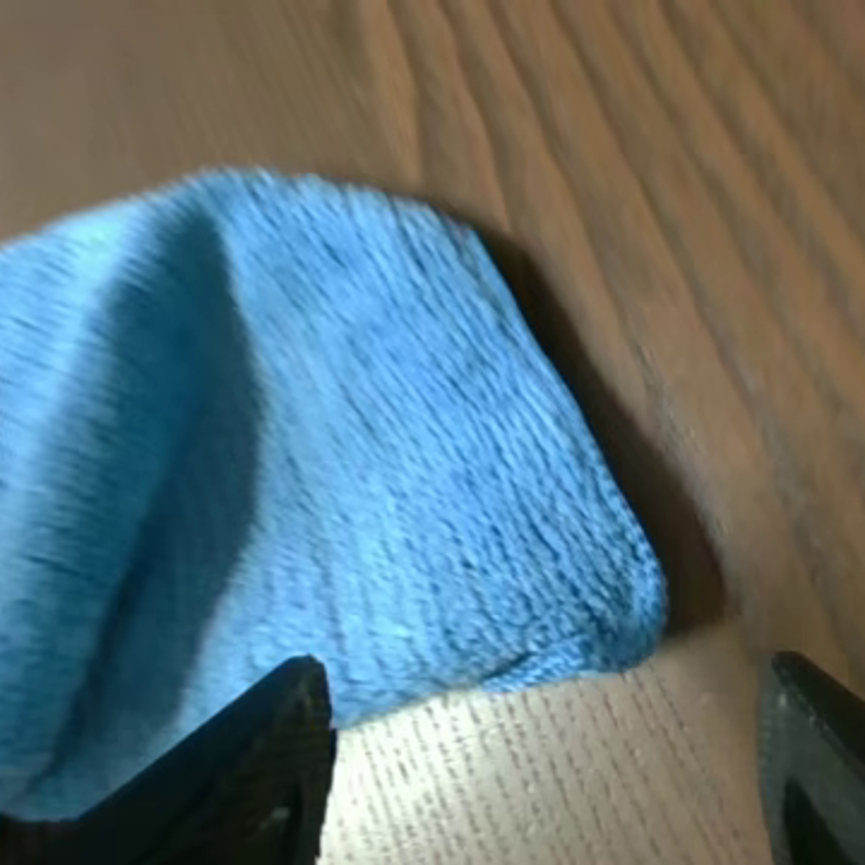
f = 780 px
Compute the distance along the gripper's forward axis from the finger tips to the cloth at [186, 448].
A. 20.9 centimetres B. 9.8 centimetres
B. 9.8 centimetres
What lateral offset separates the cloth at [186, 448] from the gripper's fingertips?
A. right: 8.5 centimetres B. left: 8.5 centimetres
B. left: 8.5 centimetres
